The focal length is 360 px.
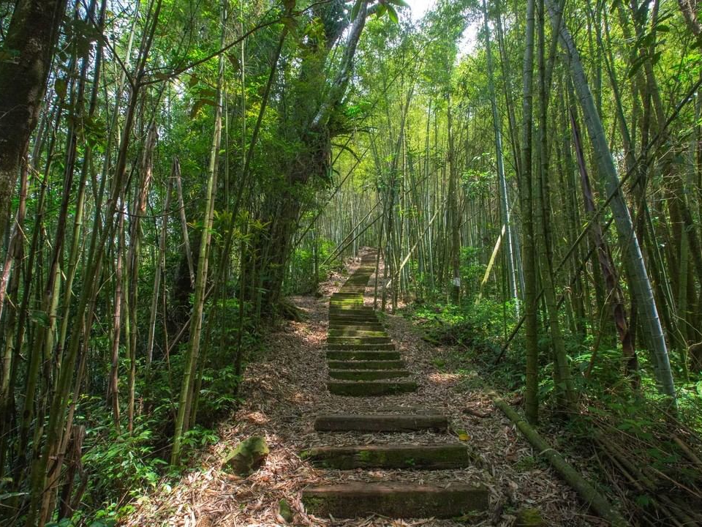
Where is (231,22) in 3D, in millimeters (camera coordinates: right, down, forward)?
(-976, -1967, 2909)

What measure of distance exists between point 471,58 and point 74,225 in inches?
231

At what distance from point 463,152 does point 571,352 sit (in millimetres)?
6058

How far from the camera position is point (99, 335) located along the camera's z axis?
3.24m

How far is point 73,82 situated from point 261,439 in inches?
88.4

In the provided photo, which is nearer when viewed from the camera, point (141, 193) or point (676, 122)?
point (141, 193)

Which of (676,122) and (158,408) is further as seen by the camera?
(676,122)

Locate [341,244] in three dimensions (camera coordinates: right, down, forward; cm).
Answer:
(-36, -70, 1303)

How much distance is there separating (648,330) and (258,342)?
3.60 meters

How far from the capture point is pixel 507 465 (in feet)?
7.51

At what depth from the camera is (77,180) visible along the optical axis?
10.8 ft

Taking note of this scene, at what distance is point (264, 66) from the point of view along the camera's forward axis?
4333mm

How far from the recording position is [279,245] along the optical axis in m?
4.97

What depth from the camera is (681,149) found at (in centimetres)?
241

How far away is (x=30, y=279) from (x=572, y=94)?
12.9 ft

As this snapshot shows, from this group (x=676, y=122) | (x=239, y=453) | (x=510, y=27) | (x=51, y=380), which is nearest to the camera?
(x=51, y=380)

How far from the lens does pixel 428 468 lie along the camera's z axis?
2.32 m

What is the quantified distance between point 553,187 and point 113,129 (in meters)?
4.99

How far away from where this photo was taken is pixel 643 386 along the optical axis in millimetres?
2441

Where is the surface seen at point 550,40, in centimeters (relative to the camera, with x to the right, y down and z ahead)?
(145, -161, 257)

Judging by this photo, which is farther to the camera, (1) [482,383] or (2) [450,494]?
(1) [482,383]

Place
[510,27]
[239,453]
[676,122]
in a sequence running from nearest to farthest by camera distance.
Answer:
1. [239,453]
2. [676,122]
3. [510,27]

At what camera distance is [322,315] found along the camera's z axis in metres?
6.94
